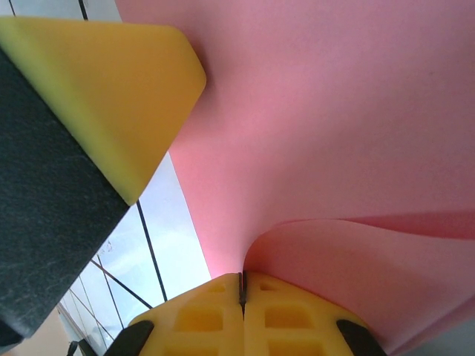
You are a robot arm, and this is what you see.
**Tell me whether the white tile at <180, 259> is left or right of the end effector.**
Pretty sure it's left.

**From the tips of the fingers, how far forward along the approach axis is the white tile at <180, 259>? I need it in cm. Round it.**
It's 3 centimeters.

